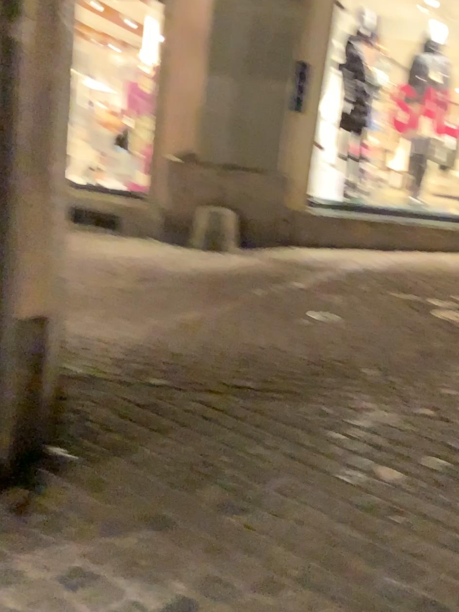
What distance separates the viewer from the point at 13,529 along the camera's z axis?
2053 millimetres

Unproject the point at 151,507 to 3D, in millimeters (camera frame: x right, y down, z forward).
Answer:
(-222, 574, 2186)

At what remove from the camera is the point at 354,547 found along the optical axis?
80.4 inches

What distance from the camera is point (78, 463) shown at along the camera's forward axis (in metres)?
2.40

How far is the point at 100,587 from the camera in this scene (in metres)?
1.84

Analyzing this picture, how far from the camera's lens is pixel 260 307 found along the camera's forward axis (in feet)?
15.0

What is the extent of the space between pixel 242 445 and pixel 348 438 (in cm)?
39

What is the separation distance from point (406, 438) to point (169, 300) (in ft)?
7.29

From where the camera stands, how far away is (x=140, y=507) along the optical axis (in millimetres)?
2183

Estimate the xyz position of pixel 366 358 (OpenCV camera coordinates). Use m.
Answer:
(0.65, 0.25, 3.64)

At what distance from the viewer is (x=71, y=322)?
3.96m

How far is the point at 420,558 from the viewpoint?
2.01m

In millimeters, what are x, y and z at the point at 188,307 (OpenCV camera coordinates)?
(-239, 9, 4464)

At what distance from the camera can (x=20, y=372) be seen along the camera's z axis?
96.9 inches
